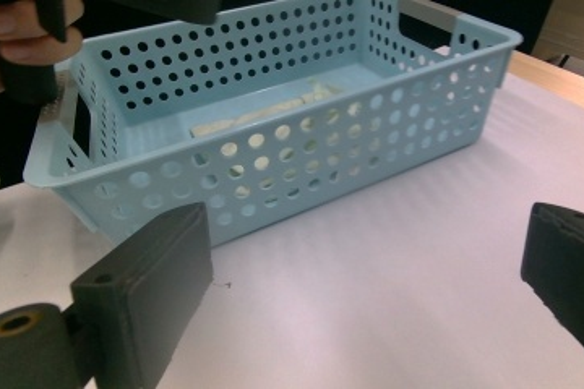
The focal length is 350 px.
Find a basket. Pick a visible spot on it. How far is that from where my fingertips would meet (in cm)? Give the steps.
Where the fingertips would meet: at (363, 214), depth ~ 11.2 cm
Basket: at (317, 154), depth ~ 21.0 cm
Ahead = object depth - fingertip depth = 21.0 - 11.2 = 9.8 cm
Right of the fingertips ~ -2.0 cm
Down from the fingertips ~ -3.0 cm
Distance = sqrt(ahead**2 + right**2 + down**2) = sqrt(9.8**2 + (-2.0)**2 + (-3.0)**2) = 10.4 cm
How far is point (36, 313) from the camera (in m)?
0.053
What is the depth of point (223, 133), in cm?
16.9
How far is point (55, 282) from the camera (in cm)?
21.7
